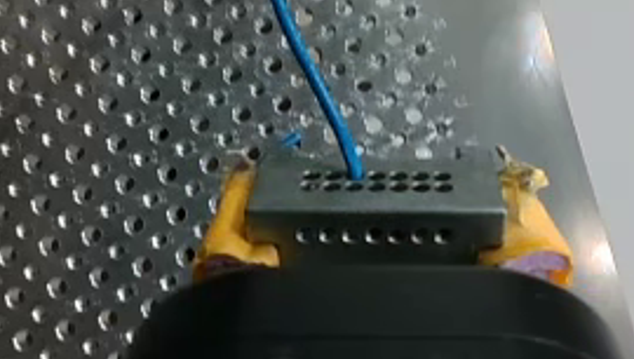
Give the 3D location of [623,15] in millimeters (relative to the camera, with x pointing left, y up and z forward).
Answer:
(-160, 86, 356)

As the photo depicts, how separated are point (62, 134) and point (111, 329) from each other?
0.324 feet

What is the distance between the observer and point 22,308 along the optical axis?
358mm

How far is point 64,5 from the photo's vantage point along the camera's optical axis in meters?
0.372

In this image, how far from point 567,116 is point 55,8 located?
265mm

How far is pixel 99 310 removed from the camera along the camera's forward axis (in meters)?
0.354

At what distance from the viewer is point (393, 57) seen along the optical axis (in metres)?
0.348

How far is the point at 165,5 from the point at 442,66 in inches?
5.61

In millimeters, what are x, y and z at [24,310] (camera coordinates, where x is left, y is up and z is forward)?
(140, -63, 358)

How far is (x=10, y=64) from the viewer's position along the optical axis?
37.0cm

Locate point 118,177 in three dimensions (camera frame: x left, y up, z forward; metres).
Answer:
(0.097, 0.001, 0.359)

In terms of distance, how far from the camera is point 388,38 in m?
0.352

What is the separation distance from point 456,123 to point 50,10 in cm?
21.4

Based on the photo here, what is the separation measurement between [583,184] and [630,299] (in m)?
0.062

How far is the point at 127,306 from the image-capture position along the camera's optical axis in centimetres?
35.3

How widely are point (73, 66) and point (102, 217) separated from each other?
0.077m

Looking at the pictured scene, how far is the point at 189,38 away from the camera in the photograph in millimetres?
357

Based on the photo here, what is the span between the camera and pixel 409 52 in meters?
0.348
